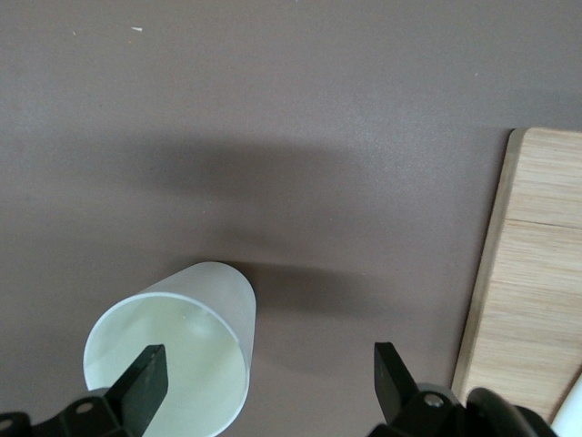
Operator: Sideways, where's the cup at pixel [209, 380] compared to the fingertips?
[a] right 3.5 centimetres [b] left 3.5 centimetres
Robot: [b]
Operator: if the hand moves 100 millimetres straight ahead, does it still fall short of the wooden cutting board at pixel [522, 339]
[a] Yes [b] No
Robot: [b]
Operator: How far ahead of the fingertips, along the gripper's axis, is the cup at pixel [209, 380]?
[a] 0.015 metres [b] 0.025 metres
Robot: [b]
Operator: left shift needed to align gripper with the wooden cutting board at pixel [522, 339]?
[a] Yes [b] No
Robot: [b]
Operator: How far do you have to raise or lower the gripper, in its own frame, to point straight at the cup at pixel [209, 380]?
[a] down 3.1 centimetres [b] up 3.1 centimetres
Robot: [a]
